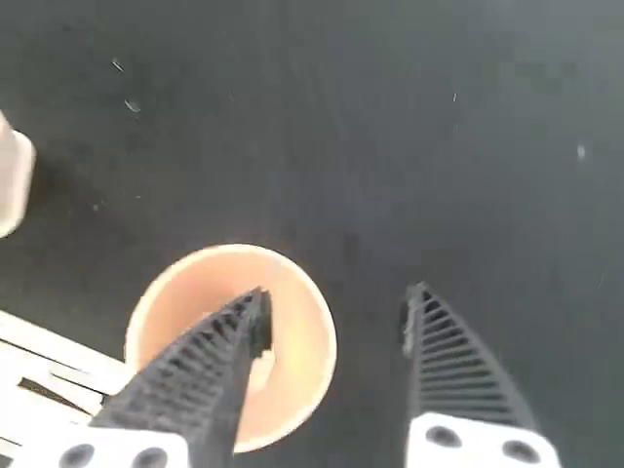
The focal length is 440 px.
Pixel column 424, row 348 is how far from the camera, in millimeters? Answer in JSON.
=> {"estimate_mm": 101}
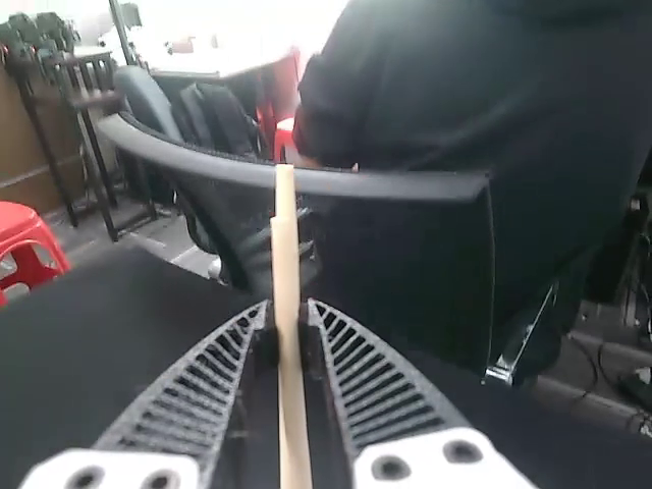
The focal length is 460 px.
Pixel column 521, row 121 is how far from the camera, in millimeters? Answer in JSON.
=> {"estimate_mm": 352}
